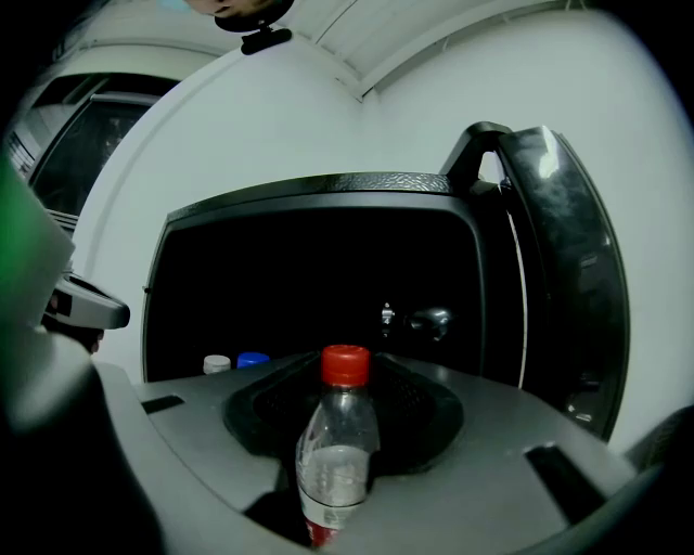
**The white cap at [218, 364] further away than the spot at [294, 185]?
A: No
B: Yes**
B

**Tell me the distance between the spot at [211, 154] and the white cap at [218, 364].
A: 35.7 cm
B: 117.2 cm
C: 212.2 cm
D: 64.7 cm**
D

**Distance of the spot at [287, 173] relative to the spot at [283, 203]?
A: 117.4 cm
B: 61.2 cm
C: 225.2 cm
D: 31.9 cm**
B

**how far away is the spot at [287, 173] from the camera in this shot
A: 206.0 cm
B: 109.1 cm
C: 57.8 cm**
C

